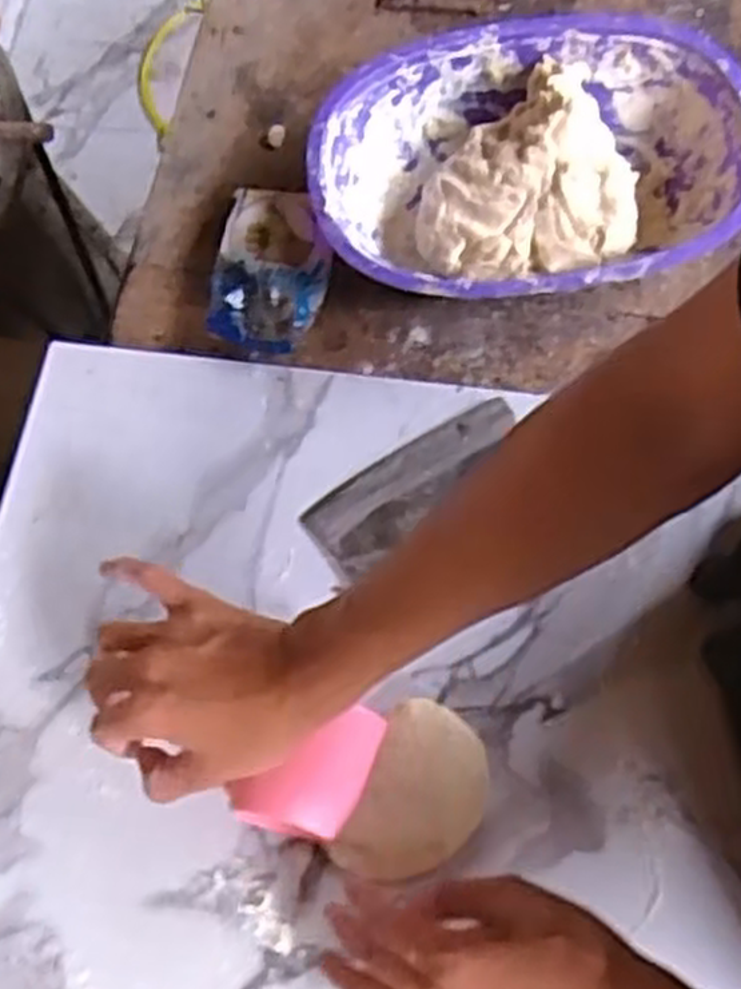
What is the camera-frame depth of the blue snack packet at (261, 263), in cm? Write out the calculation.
Edge pixels: (267, 189), (267, 358)
True size across the line of sight ≈ 12.2 cm
Size in the image = 358 − 189 = 169 px
Focal length ≈ 1030 px
Distance = focal length × true size / size in the image = 1030 × 12.2 / 169 = 74.4 cm
